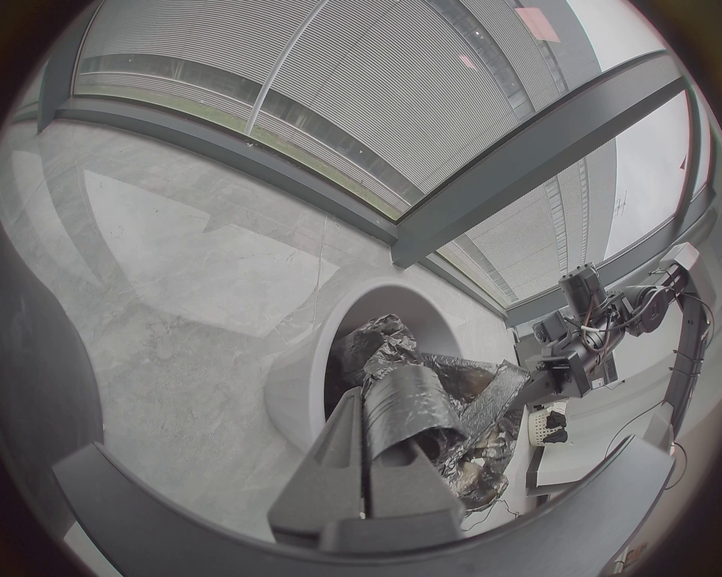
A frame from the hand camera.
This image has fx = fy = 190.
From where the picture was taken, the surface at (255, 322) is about 12.5 inches away.
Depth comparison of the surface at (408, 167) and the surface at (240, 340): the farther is the surface at (408, 167).
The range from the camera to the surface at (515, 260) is 36.3 inches.
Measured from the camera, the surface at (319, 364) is 4.6 inches away.
